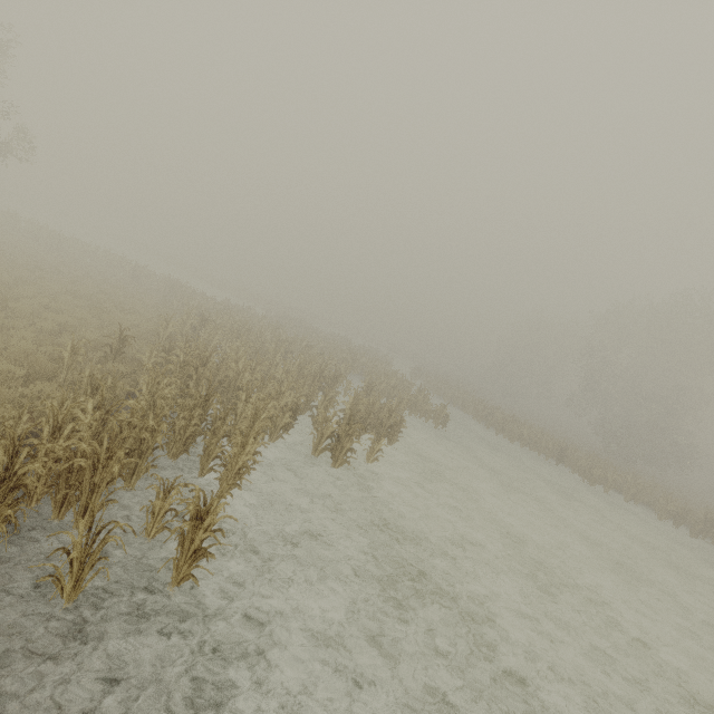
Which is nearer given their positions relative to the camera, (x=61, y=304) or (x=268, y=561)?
(x=268, y=561)

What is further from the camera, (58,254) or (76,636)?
(58,254)

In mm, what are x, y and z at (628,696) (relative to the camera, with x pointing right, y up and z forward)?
(5538, -6925, 7277)

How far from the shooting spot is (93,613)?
4.68m

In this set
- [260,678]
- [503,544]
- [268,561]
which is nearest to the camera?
[260,678]

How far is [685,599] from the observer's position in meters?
12.8

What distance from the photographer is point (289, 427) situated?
40.9 feet

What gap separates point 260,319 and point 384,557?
23.8 m

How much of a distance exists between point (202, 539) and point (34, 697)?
2.05 metres

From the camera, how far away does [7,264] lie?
1738 cm

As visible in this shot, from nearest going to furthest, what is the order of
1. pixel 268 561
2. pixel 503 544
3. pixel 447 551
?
pixel 268 561, pixel 447 551, pixel 503 544

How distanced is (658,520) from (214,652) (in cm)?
2796

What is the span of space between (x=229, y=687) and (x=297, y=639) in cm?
123

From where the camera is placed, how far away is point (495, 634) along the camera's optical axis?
7473mm

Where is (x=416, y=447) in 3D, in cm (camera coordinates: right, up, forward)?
(292, -445, 1745)

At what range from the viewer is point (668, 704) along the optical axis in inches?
296

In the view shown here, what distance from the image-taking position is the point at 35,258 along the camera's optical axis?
21641 millimetres

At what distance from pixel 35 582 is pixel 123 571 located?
1.02 metres

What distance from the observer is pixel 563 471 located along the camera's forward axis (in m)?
25.8

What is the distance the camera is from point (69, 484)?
18.3 feet

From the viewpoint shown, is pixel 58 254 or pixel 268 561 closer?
pixel 268 561
